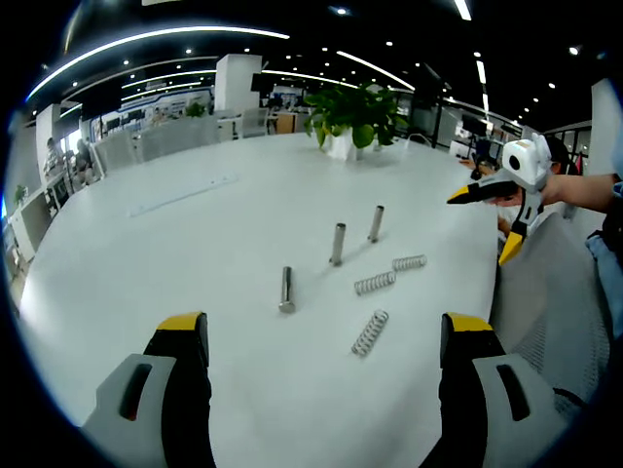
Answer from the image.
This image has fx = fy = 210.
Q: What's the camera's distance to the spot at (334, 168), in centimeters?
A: Roughly 62.7 cm from the viewpoint.
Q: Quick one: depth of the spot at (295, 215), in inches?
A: About 14.4 in.
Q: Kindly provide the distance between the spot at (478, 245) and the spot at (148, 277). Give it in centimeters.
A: They're about 57.2 cm apart.
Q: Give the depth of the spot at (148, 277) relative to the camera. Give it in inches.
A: It's roughly 8.1 in from the lens.
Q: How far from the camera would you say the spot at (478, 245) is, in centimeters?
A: 32.6 cm from the camera.
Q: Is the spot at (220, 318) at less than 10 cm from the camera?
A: no
